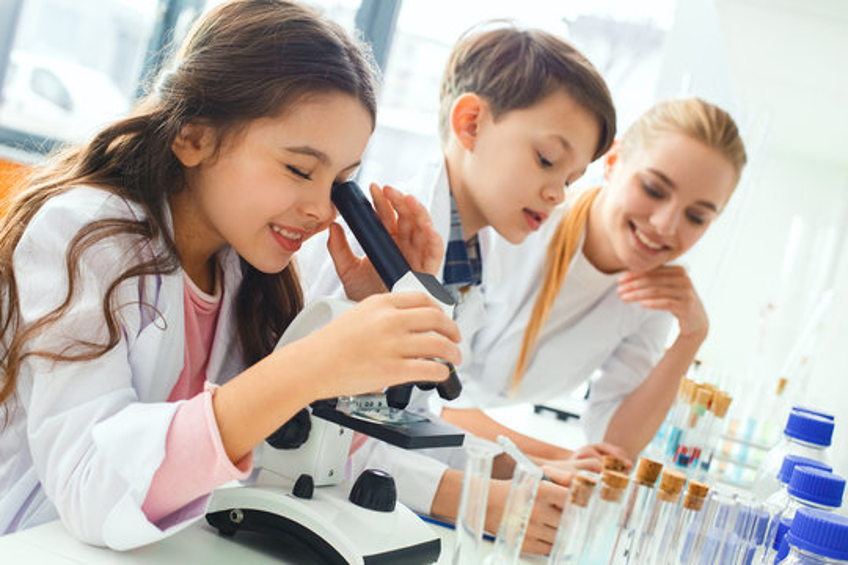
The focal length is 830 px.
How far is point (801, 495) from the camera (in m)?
0.785
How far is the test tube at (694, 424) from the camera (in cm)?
152.6
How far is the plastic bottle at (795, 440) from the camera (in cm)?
103.6
